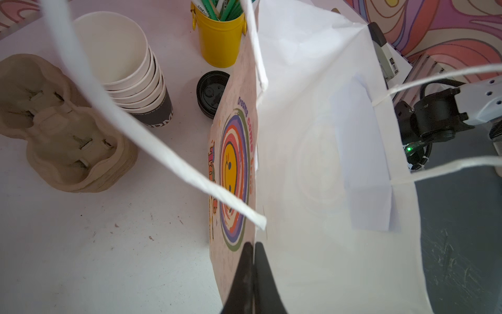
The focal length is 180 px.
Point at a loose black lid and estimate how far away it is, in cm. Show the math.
Location: (213, 92)
Edges: (201, 111), (217, 70)
Apparent size = √((217 − 201)² + (111 − 70)²) = 44 px
True size ≈ 8.4 cm
Distance = focal length × true size ÷ apparent size = 180 × 8.4 ÷ 44 = 34.4 cm
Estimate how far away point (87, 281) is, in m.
0.292
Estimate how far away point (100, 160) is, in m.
0.288
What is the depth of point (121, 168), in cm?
27.2
